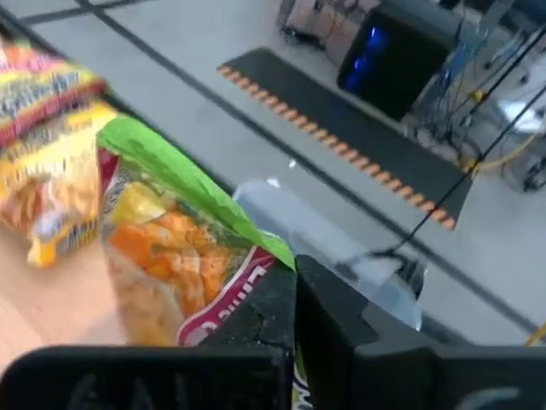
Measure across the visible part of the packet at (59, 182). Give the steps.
Real size ≈ 9.4 cm
Edges: (29, 132), (93, 237)
Apparent size = √((93 - 29)² + (237 - 132)²) = 123 px
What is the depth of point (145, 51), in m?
1.921
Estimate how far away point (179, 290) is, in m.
0.111
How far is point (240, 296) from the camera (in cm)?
10.2
